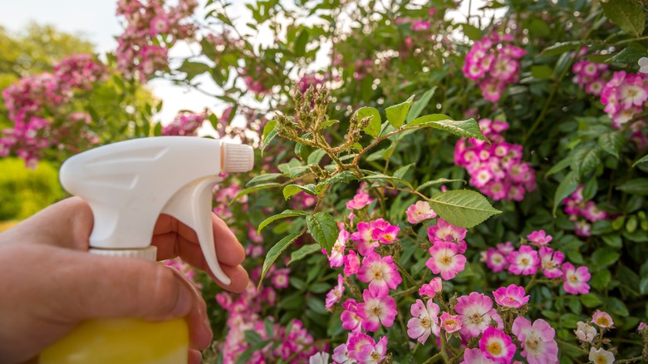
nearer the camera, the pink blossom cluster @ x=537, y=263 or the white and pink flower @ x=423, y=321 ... The white and pink flower.
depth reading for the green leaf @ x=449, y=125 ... 34.2 centimetres.
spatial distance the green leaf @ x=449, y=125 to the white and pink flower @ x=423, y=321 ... 13.0 centimetres.
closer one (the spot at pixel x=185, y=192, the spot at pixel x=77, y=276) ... The spot at pixel x=77, y=276.
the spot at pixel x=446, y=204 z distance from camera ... 36.8 centimetres.
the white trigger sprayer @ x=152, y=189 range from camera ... 32.4 centimetres.
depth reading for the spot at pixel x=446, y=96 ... 67.7 centimetres.
